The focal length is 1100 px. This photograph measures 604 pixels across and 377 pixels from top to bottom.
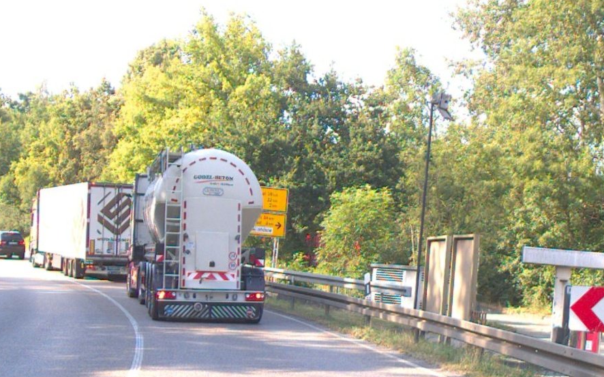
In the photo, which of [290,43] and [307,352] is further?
[290,43]

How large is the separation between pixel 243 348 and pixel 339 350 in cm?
175

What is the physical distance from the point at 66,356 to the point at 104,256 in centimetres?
3056

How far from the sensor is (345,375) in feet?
47.0

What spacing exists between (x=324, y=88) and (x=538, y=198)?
51.5 ft

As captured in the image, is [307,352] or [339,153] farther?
[339,153]

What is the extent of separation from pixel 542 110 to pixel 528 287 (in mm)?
8830

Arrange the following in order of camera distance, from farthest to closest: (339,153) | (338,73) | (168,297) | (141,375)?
(338,73)
(339,153)
(168,297)
(141,375)

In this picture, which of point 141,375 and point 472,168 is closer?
point 141,375

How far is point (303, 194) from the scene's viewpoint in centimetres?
5383

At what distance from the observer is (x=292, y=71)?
186ft

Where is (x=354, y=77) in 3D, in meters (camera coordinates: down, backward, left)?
(-5.70, -59.91, -2.86)

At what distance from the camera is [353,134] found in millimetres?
56008

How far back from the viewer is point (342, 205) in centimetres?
4494

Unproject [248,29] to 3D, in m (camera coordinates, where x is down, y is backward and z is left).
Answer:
(-8.16, -60.34, 2.87)

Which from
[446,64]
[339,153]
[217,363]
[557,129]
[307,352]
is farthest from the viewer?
[446,64]

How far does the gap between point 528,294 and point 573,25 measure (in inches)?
506

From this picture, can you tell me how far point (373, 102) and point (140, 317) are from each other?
3423 cm

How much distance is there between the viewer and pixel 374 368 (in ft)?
50.6

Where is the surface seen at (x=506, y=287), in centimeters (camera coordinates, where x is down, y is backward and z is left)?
(484, -5628, -1053)

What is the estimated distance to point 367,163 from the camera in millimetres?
55515

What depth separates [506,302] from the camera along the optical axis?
5675 centimetres

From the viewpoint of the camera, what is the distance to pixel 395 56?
65.1 meters
